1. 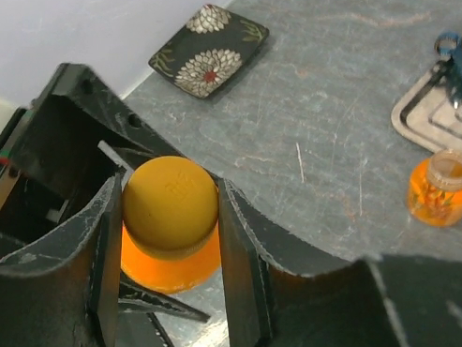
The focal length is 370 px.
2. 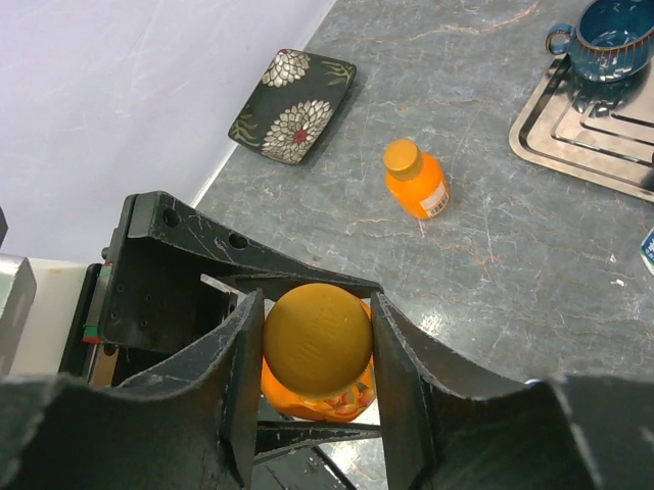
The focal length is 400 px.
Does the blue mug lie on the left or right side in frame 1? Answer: right
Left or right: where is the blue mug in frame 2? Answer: right
